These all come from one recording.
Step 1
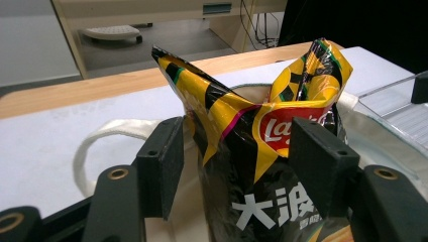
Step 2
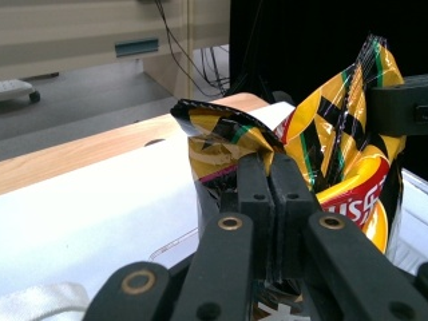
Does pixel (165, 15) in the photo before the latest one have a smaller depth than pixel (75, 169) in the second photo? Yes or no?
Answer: no
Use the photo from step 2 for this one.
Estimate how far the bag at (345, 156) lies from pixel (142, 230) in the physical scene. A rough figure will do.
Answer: approx. 23 centimeters
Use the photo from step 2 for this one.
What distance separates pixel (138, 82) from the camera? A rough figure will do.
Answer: approx. 193 centimeters
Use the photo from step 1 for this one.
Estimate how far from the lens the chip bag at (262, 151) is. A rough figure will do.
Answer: approx. 10 centimeters
